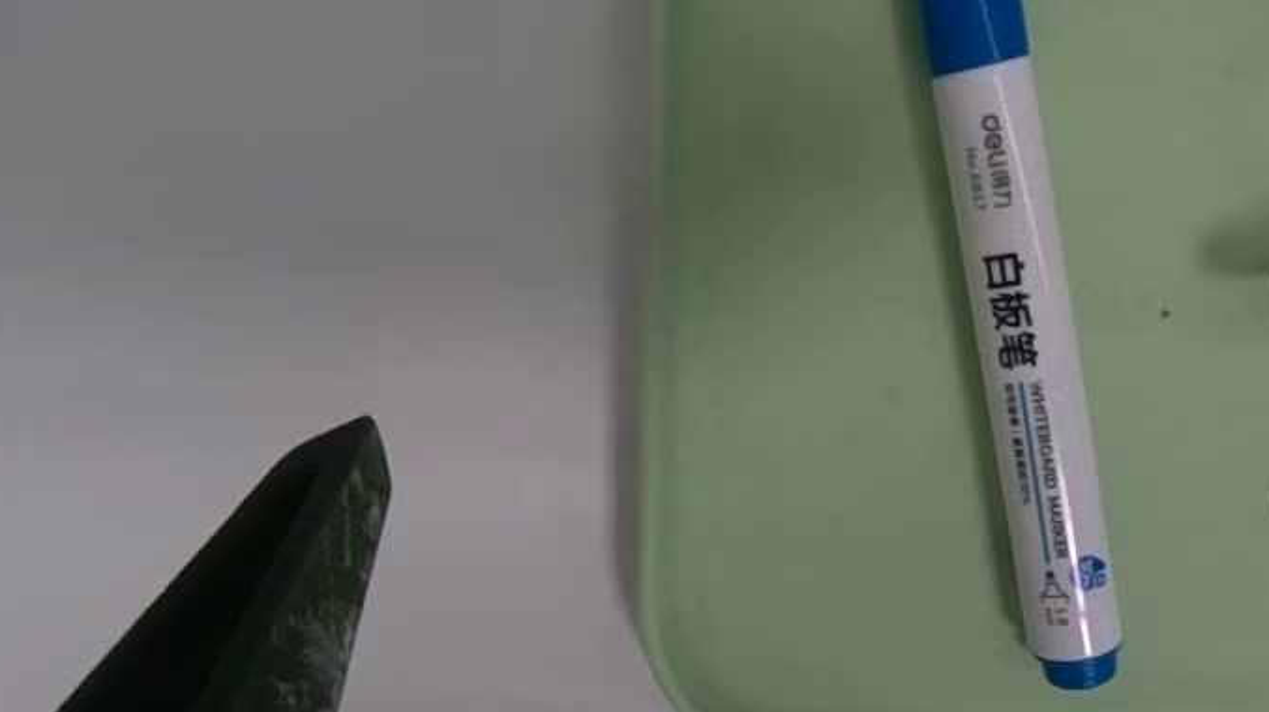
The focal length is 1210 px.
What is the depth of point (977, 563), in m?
0.221
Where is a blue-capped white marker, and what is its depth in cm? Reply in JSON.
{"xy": [1076, 619], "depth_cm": 20.6}
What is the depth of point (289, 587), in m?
0.096
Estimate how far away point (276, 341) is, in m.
0.215
